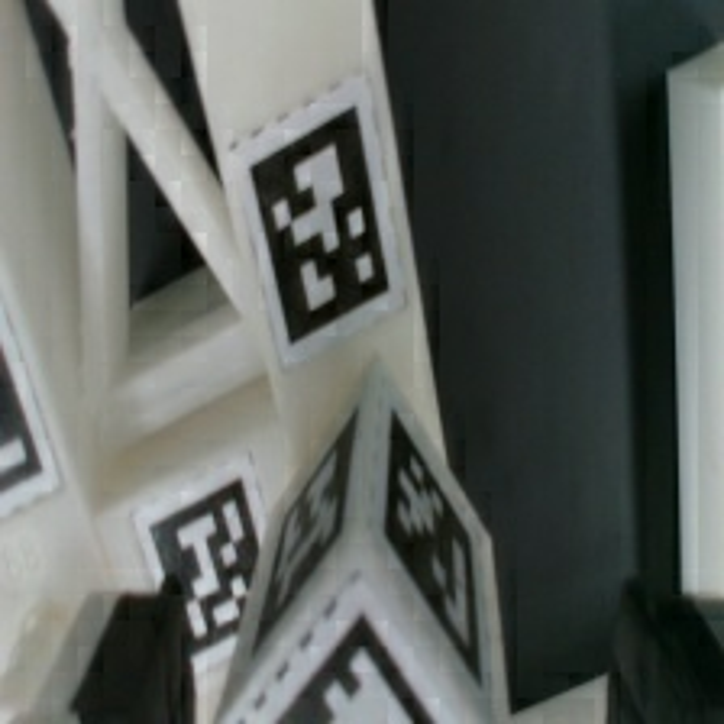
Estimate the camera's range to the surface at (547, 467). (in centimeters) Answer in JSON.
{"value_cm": 22.2}
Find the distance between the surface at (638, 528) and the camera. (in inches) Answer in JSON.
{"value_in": 9.1}
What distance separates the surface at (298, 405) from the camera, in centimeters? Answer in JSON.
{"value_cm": 10.0}
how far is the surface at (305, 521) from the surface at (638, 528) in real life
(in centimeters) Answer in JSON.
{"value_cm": 20.2}
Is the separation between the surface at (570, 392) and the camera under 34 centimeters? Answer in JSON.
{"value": true}
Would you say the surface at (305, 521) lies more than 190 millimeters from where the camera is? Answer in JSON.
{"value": false}
